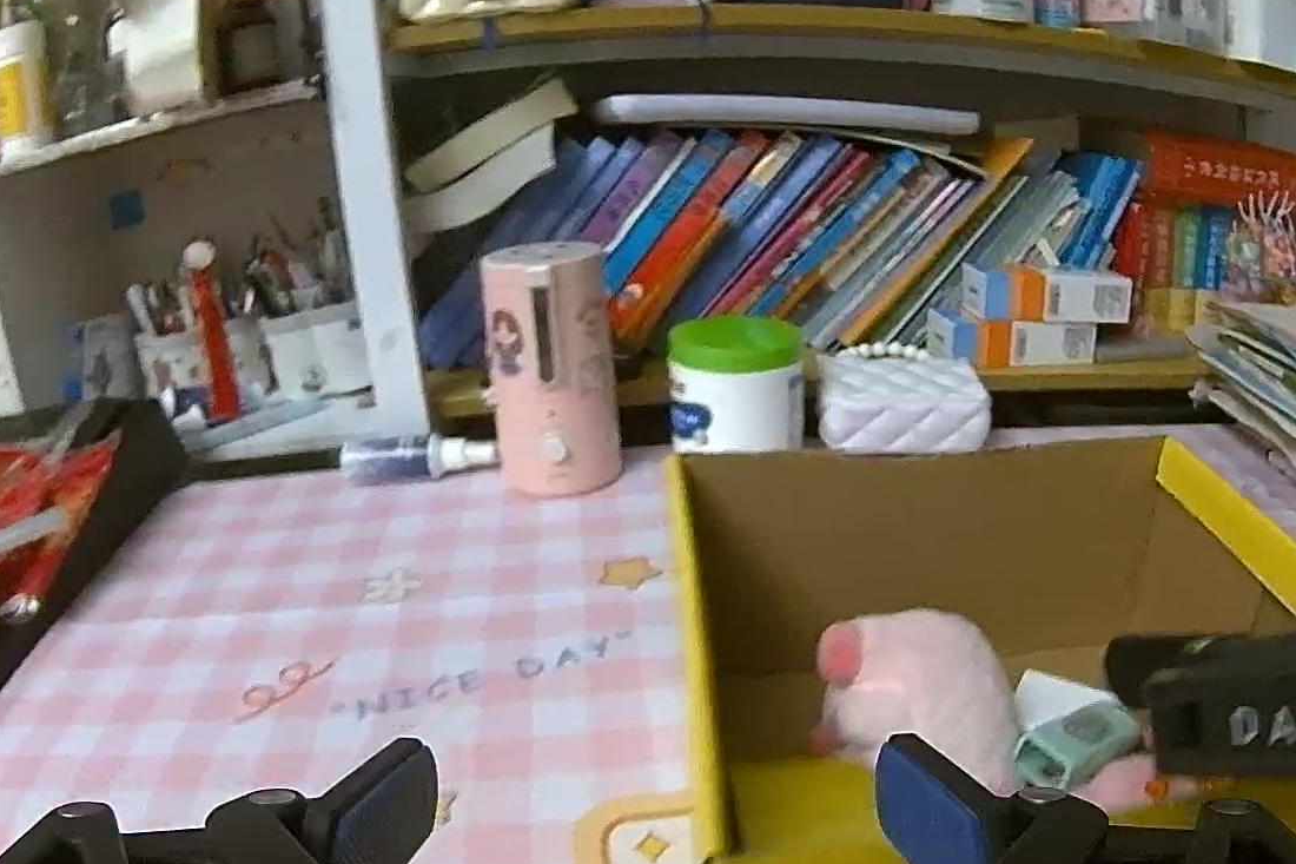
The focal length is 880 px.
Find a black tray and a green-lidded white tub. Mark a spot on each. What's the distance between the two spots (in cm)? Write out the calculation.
Black tray: at (117, 498), depth ≈ 58.2 cm
Green-lidded white tub: at (736, 387), depth ≈ 57.8 cm
Offset in the image plane ≈ 47.1 cm
Depth offset = 58.2 − 57.8 = 0.4 cm
Total distance = √(offset in the image plane² + depth offset²) = √(47.1² + 0.4²) = 47.1 cm
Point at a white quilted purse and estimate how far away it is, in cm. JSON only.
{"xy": [905, 404], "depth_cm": 61.8}
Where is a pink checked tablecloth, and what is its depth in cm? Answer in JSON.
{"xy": [375, 599], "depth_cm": 51.2}
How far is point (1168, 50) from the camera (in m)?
0.561
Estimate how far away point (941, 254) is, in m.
0.718
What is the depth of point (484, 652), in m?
0.461
